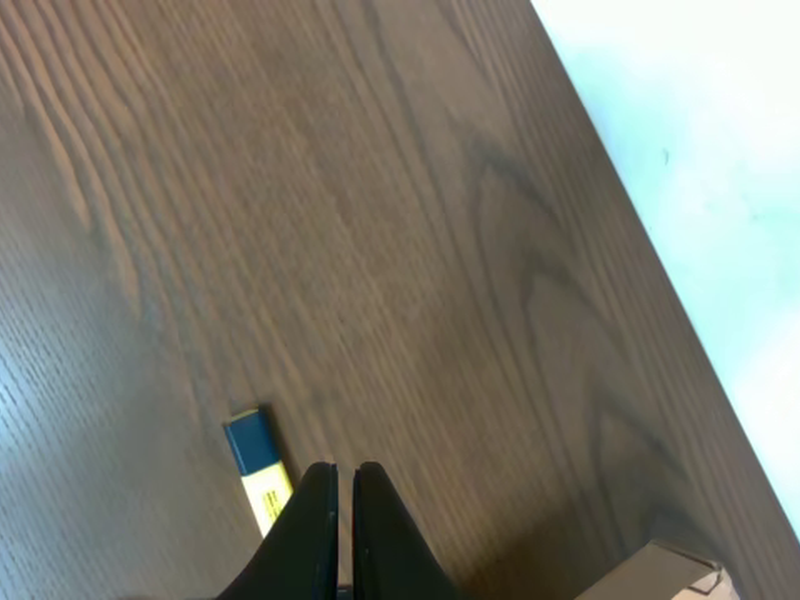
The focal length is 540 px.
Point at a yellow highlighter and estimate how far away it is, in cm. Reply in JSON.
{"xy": [265, 482], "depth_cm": 31.7}
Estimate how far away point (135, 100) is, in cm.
32.8
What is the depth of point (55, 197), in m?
0.313
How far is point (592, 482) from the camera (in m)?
0.387
